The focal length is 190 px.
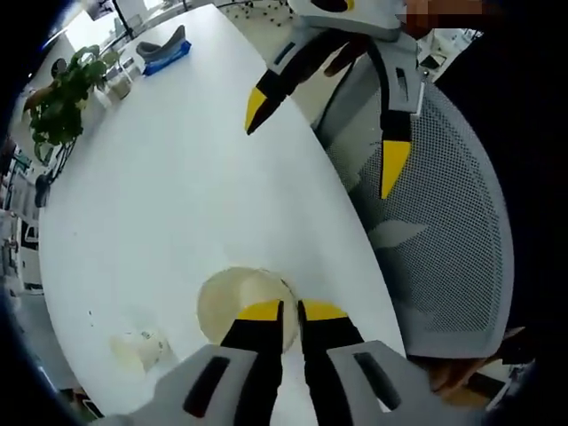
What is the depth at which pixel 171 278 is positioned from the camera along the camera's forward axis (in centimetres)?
22.3

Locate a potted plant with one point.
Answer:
(58, 102)

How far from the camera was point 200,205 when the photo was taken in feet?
0.821

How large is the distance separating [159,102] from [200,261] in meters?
0.382

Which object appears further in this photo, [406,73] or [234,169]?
[234,169]

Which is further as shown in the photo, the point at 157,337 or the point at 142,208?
the point at 142,208

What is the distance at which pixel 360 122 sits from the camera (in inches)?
8.82

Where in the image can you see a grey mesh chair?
[444, 240]

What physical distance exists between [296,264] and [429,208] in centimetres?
18.1

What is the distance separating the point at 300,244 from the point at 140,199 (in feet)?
0.915

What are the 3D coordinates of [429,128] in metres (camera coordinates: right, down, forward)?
(0.158, -0.094, 0.152)

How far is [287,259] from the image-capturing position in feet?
0.778

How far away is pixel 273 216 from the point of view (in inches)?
9.84

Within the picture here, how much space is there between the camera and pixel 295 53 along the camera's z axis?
0.384 ft

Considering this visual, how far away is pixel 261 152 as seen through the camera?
27.3cm

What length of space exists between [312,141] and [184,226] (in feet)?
0.770

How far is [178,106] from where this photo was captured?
0.301m

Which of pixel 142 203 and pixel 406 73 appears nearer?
pixel 406 73

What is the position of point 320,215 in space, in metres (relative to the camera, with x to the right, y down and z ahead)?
(0.043, 0.004, 0.253)
